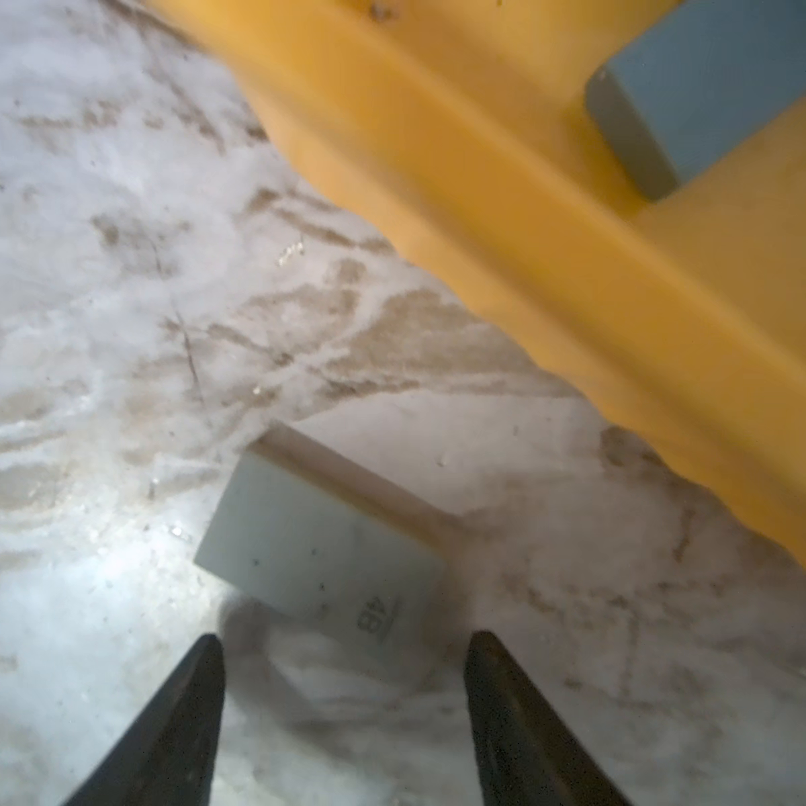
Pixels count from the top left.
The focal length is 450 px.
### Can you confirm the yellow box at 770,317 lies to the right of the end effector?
Yes.

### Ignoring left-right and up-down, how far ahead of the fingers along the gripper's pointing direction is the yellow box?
Approximately 2.3 cm.

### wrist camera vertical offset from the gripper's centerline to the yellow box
Up 6.2 cm.

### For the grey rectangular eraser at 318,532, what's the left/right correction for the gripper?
Left 0.6 cm.

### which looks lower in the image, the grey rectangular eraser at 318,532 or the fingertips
The fingertips.

